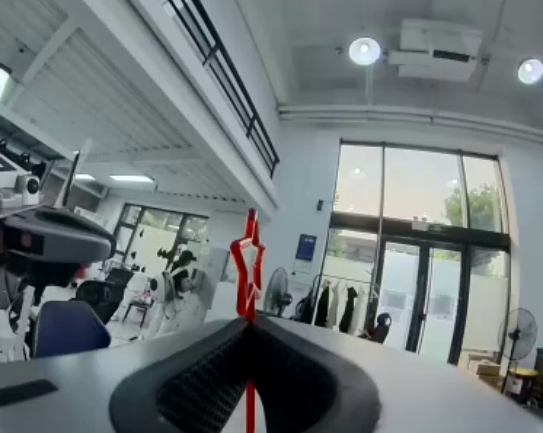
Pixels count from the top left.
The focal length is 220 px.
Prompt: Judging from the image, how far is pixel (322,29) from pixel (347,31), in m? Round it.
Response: A straight line from pixel (322,29) to pixel (347,31) would be 0.46 meters long.

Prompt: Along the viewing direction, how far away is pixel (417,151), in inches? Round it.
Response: Pixel (417,151) is at a depth of 161 inches.

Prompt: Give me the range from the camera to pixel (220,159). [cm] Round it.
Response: The estimated depth of pixel (220,159) from the camera is 236 centimeters.

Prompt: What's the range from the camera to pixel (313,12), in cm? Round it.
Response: The camera sees pixel (313,12) at a depth of 304 centimeters.

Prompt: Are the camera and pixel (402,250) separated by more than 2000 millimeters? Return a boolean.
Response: true

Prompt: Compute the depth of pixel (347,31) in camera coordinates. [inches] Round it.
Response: The range from the camera to pixel (347,31) is 128 inches.

